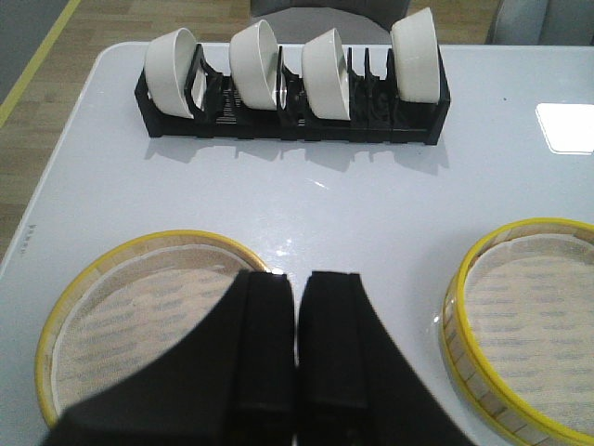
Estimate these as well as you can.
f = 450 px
How far is the surface at (254, 106) from where the picture was taken?
1) 61 cm
2) 33 cm
Answer: 1
Can you tell how far the surface at (477, 124) is from the camera?
1) 107 cm
2) 66 cm
Answer: 2
Can you tell if the surface at (264, 111) is more than 90 cm away from the camera?
1) No
2) Yes
Answer: 1
what's the real distance the surface at (80, 245) to the surface at (449, 283)
1) 22 cm
2) 79 cm
3) 42 cm
4) 12 cm
Answer: 3
Tell me how far into the scene the surface at (408, 345) sits, measured from the camera.
1) 27 cm
2) 79 cm
3) 46 cm
Answer: 3
How far from the surface at (408, 345) is the surface at (254, 106)?
1) 128 cm
2) 36 cm
3) 19 cm
4) 68 cm
Answer: 2
Work out how far the surface at (80, 245) is from the camera's viewpoint.
1) 54 cm
2) 91 cm
3) 156 cm
4) 31 cm
Answer: 1
How much distance separates the camera from the surface at (440, 259)?
1) 52 cm
2) 191 cm
3) 100 cm
Answer: 1
